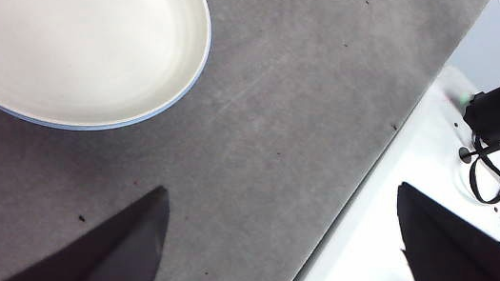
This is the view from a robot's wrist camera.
What tool-frame translation puts the tip on the white plate at column 77, row 6, in cm?
=> 15.9 left, 1.7 up, 22.9 forward
